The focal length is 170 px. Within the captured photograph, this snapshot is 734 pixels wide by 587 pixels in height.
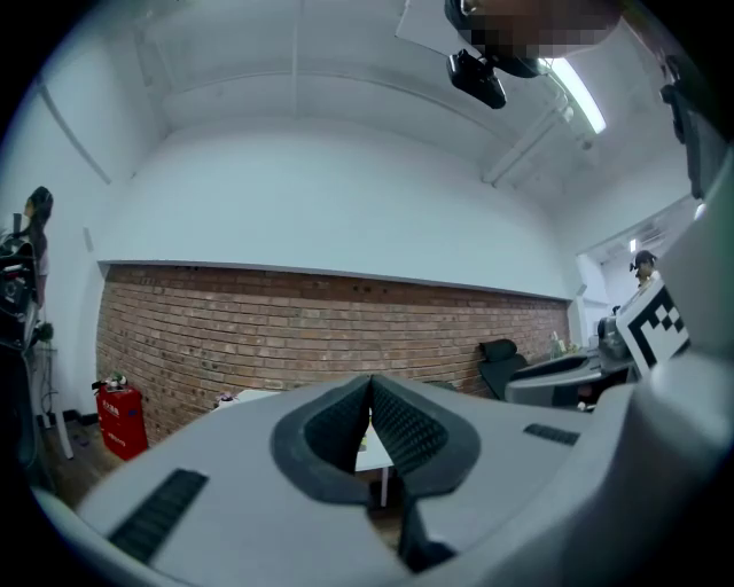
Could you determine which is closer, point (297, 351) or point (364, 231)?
point (297, 351)

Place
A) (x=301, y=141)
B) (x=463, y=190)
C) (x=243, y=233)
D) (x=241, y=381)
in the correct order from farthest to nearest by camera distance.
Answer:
(x=463, y=190), (x=301, y=141), (x=243, y=233), (x=241, y=381)

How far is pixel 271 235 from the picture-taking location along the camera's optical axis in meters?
0.868

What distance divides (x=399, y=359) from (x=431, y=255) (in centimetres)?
70.0

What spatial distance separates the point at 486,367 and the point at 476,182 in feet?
6.140

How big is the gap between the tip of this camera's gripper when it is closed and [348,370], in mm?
900

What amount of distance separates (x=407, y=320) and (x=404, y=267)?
1.099 ft

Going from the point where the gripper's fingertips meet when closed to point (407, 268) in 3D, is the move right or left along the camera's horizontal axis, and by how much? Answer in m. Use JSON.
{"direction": "right", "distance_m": 0.229}

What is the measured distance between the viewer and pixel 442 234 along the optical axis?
46.20 inches

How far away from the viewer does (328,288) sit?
1012 millimetres

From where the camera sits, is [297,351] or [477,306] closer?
[297,351]

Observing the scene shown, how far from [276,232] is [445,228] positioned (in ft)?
3.778

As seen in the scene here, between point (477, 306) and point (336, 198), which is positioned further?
point (477, 306)

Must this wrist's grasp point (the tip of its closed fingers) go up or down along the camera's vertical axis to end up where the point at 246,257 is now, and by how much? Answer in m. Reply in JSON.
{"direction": "up", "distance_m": 0.240}

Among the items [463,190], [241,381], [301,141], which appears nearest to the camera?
[241,381]

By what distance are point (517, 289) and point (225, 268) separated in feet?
7.413

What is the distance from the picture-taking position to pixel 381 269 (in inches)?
38.26

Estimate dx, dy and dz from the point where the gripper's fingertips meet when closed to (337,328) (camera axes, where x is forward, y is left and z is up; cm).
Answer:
(85.4, 18.1, -15.3)

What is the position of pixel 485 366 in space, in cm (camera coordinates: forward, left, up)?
(96.7, -77.7, -49.2)

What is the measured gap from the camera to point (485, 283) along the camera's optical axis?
116.4 centimetres

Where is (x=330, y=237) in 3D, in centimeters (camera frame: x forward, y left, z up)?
(94.9, 21.2, 31.0)

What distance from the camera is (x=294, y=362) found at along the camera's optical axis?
857 mm

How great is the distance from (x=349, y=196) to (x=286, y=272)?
0.638 metres

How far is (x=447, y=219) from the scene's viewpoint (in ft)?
4.063

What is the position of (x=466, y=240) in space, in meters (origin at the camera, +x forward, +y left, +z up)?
(1.230, -0.772, 0.411)

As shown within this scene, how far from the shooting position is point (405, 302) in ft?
3.632

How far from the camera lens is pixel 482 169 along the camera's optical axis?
1.710m
